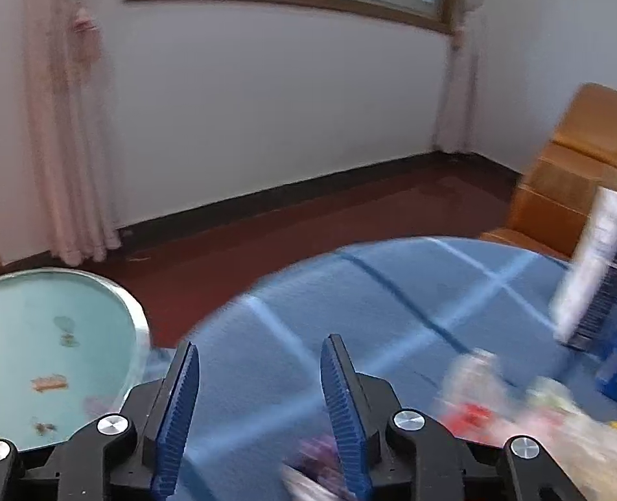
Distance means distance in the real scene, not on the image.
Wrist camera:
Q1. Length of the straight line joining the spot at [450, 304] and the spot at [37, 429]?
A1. Roughly 17.5 inches.

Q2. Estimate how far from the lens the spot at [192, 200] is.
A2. Close to 55.9 inches.

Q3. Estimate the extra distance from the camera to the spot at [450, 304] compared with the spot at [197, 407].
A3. Depth difference is 4.6 inches.

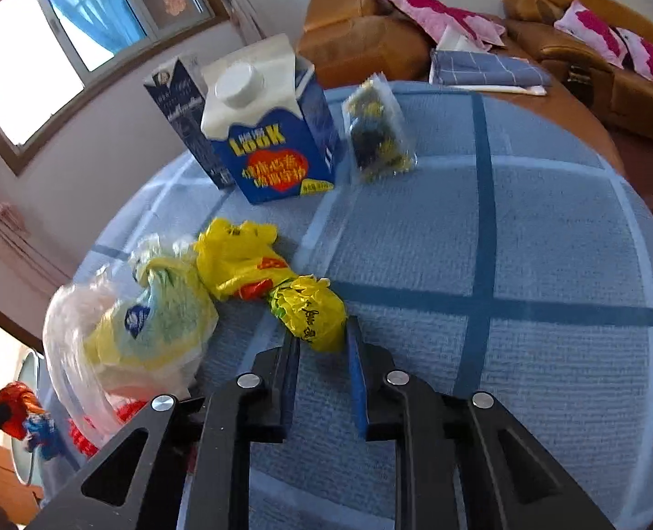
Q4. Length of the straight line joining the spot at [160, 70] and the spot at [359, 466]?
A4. Roughly 10.9 inches.

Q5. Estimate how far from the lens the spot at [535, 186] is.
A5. Close to 5.3 inches.

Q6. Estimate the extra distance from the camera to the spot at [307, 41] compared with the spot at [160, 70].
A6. Depth difference is 24.7 inches.

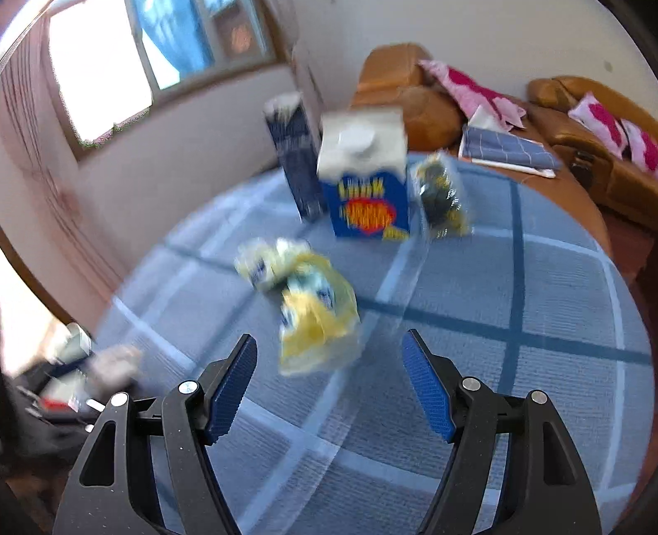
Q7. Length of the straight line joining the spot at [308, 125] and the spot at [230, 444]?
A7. Roughly 10.4 inches.

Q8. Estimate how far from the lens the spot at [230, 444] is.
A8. Close to 5.1 inches.

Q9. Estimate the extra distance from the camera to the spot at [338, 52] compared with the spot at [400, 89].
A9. Depth difference is 34.2 inches.

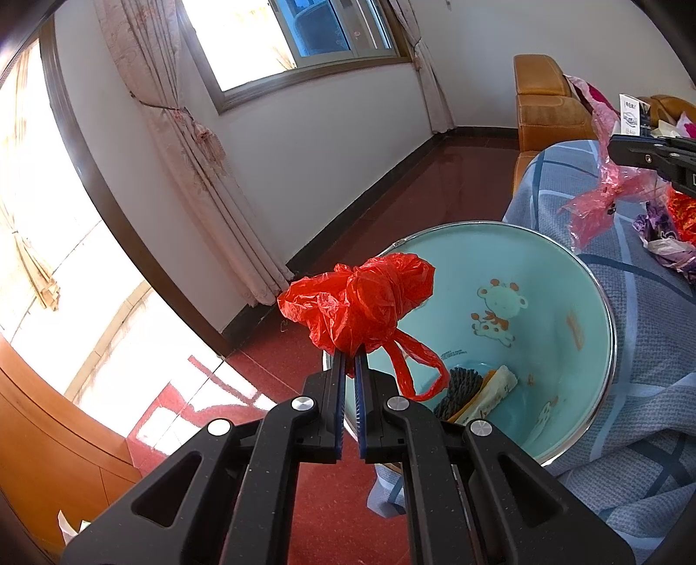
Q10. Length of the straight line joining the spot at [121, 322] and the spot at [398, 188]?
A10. Roughly 106.2 inches.

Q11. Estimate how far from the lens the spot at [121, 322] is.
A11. Close to 72.5 inches.

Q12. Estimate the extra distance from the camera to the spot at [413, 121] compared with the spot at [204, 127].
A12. Depth difference is 46.3 inches.

